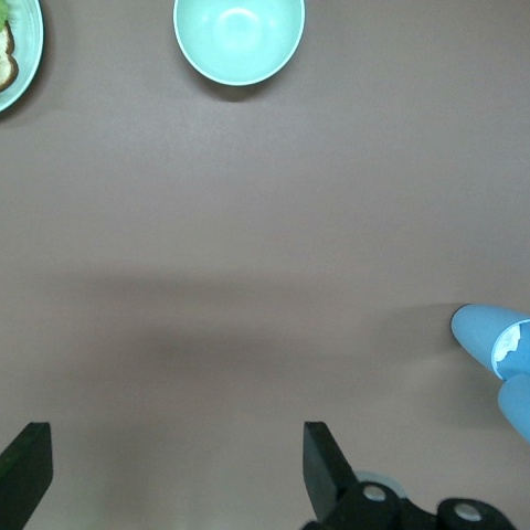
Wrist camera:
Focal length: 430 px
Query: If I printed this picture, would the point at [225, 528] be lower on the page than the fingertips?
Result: Yes.
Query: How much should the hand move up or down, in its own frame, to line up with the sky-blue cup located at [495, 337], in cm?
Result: The gripper should go 3.8 cm down.
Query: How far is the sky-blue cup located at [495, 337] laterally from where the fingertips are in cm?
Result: About 32.8 cm to the right.
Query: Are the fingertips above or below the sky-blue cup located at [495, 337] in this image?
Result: The fingertips appear below the sky-blue cup located at [495, 337] in the image.
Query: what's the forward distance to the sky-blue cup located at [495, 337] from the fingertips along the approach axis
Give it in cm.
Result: Estimated 30.1 cm.
